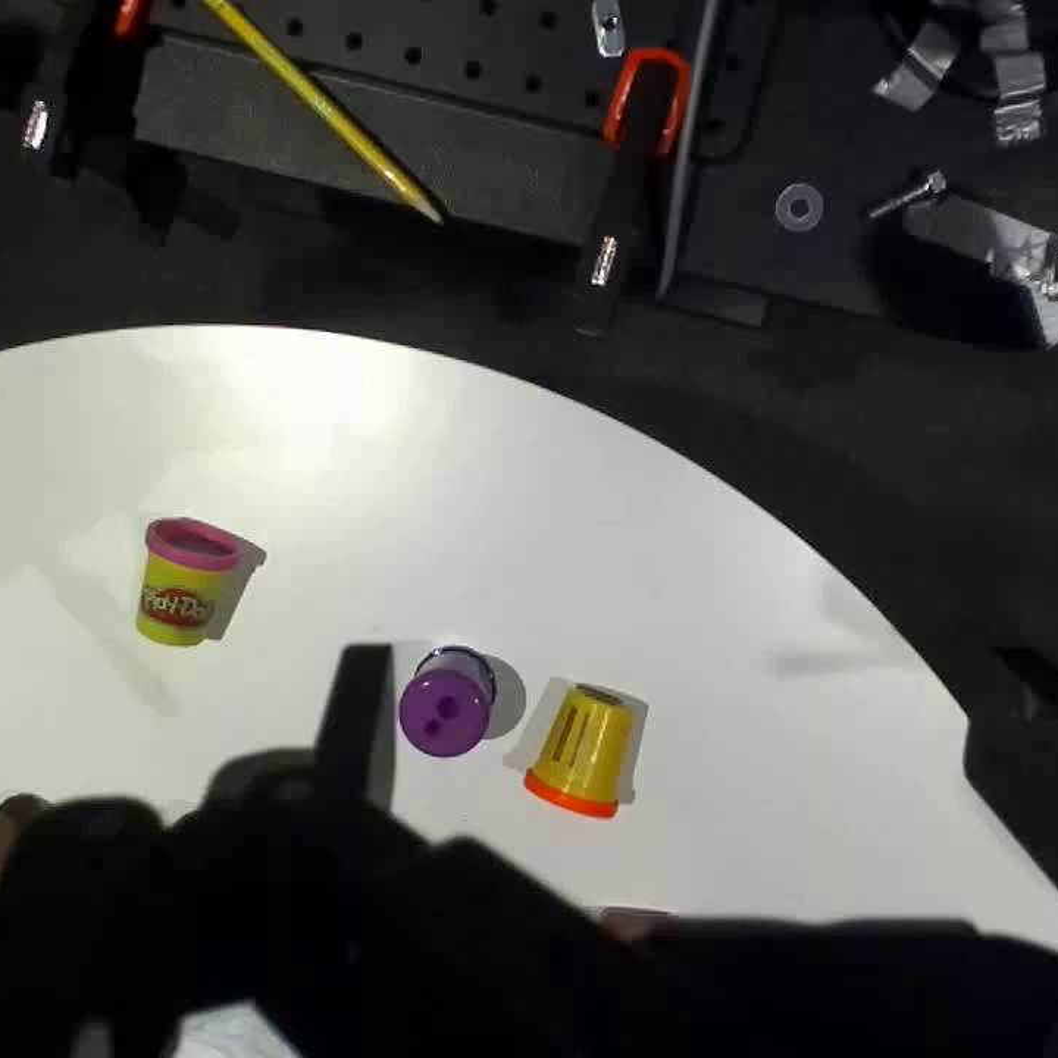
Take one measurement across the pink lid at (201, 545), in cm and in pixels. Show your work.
Real span ≈ 5.1 cm
Edges: (148, 532), (240, 555)
Span in pixels = √((240 − 148)² + (555 − 532)²) = 95 px
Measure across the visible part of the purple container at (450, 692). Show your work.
Real span ≈ 4.3 cm
Edges: (409, 682), (488, 721)
Span in pixels = √((488 − 409)² + (721 − 682)²) = 88 px
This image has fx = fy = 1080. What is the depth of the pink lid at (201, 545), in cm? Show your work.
Distance = focal length × real span ÷ span in pixels = 1080 × 5.1 ÷ 95 = 58.0 cm
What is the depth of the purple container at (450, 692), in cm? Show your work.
Distance = focal length × real span ÷ span in pixels = 1080 × 4.3 ÷ 88 = 52.8 cm
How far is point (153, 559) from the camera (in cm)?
56.1
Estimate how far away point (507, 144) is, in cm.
47.0
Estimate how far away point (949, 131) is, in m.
0.45
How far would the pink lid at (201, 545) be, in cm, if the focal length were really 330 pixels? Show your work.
Distance = focal length × real span ÷ span in pixels = 330 × 5.1 ÷ 95 = 17.7 cm
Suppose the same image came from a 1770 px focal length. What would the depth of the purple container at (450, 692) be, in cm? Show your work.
Distance = focal length × real span ÷ span in pixels = 1770 × 4.3 ÷ 88 = 86.5 cm
